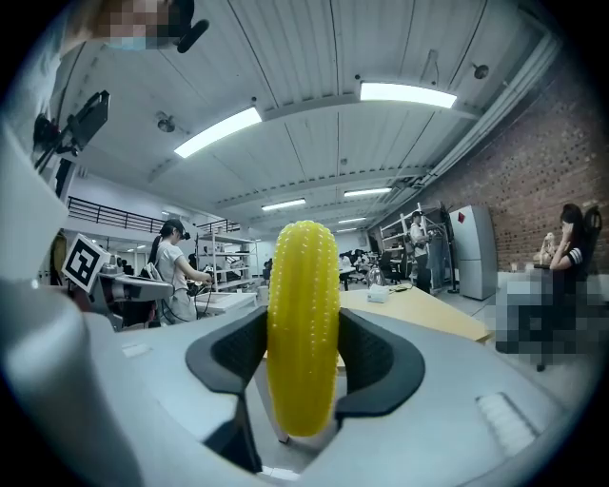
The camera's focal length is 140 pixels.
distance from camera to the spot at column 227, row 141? 69.0 inches
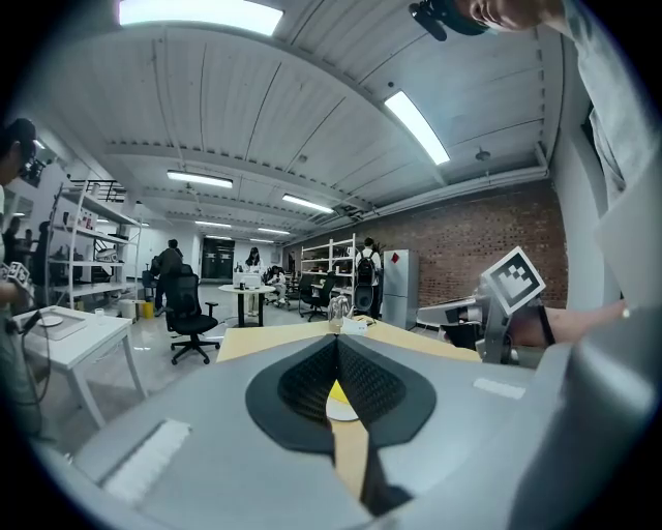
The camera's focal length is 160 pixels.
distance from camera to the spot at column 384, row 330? 35.4 inches
